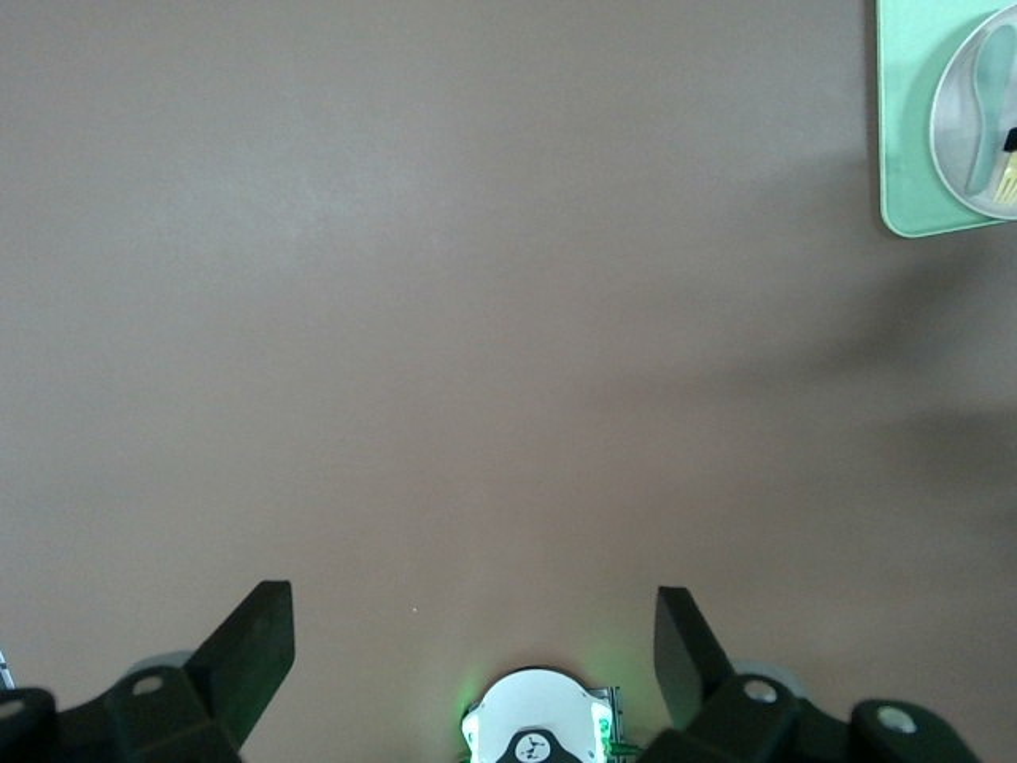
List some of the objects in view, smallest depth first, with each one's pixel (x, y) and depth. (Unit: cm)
1. mint green tray: [917, 40]; 58.3 cm
2. white round plate: [955, 126]; 59.2 cm

